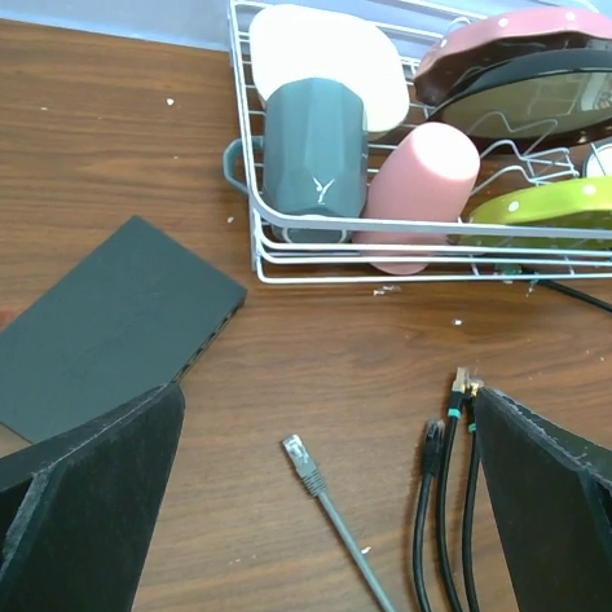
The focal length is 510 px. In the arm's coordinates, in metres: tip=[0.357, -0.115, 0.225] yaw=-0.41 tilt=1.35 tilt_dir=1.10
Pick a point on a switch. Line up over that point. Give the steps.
Switch: at (102, 330)
Spot straight below the gripper: (246, 503)
Gap right in the picture ≈ -0.104 m
Gap up in the picture ≈ 0.097 m
Picture right, in the arm's axes = (cos(yaw), sin(yaw)) = (cos(-0.41), sin(-0.41)) = (0.917, -0.399)
Picture up, in the arm's axes = (-sin(yaw), cos(yaw)) = (0.399, 0.917)
Move = gap right * picture right + gap up * picture up = -0.104 * (0.917, -0.399) + 0.097 * (0.399, 0.917) = (-0.057, 0.130) m
Goal = tip + move = (0.357, -0.115) + (-0.057, 0.130) = (0.300, 0.015) m
Length of the move = sqrt((-0.057)^2 + 0.130^2) = 0.142 m
Lined up to begin with (within 0.02 m)? 0.142 >= 0.02, so no
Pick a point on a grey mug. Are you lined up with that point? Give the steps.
Grey mug: at (317, 155)
Spot straight below the gripper: (246, 503)
Gap right in the picture ≈ 0.016 m
Gap up in the picture ≈ 0.216 m
Picture right, in the arm's axes = (cos(yaw), sin(yaw)) = (cos(-0.41), sin(-0.41)) = (0.917, -0.399)
Picture up, in the arm's axes = (-sin(yaw), cos(yaw)) = (0.399, 0.917)
Move = gap right * picture right + gap up * picture up = 0.016 * (0.917, -0.399) + 0.216 * (0.399, 0.917) = (0.101, 0.192) m
Goal = tip + move = (0.357, -0.115) + (0.101, 0.192) = (0.458, 0.077) m
Length of the move = sqrt(0.101^2 + 0.192^2) = 0.217 m
Lined up (within 0.02 m)? 0.217 >= 0.02, so no
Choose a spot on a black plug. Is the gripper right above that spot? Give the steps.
Black plug: at (434, 447)
Spot straight below the gripper: (246, 503)
Gap right in the picture ≈ 0.130 m
Gap up in the picture ≈ 0.044 m
Picture right, in the arm's axes = (cos(yaw), sin(yaw)) = (cos(-0.41), sin(-0.41)) = (0.917, -0.399)
Picture up, in the arm's axes = (-sin(yaw), cos(yaw)) = (0.399, 0.917)
Move = gap right * picture right + gap up * picture up = 0.130 * (0.917, -0.399) + 0.044 * (0.399, 0.917) = (0.137, -0.012) m
Goal = tip + move = (0.357, -0.115) + (0.137, -0.012) = (0.494, -0.127) m
Length of the move = sqrt(0.137^2 + (-0.012)^2) = 0.138 m
Lined up (within 0.02 m)? 0.138 >= 0.02, so no
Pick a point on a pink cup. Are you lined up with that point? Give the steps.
Pink cup: at (421, 194)
Spot straight below the gripper: (246, 503)
Gap right in the picture ≈ 0.089 m
Gap up in the picture ≈ 0.192 m
Picture right, in the arm's axes = (cos(yaw), sin(yaw)) = (cos(-0.41), sin(-0.41)) = (0.917, -0.399)
Picture up, in the arm's axes = (-sin(yaw), cos(yaw)) = (0.399, 0.917)
Move = gap right * picture right + gap up * picture up = 0.089 * (0.917, -0.399) + 0.192 * (0.399, 0.917) = (0.158, 0.141) m
Goal = tip + move = (0.357, -0.115) + (0.158, 0.141) = (0.515, 0.026) m
Length of the move = sqrt(0.158^2 + 0.141^2) = 0.212 m
Lined up (within 0.02 m)? 0.212 >= 0.02, so no
